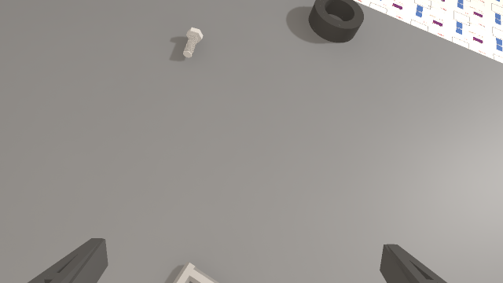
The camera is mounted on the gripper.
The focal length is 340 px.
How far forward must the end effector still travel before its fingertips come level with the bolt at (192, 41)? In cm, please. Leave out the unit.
20.3

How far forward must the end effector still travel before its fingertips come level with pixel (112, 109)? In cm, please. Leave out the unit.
15.1

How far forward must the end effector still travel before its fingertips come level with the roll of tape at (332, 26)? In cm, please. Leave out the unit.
24.1

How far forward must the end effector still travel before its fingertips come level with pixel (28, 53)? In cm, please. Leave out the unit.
17.4

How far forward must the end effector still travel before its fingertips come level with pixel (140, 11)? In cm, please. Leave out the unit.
23.1

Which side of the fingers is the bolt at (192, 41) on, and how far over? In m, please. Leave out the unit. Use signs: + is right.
-0.049

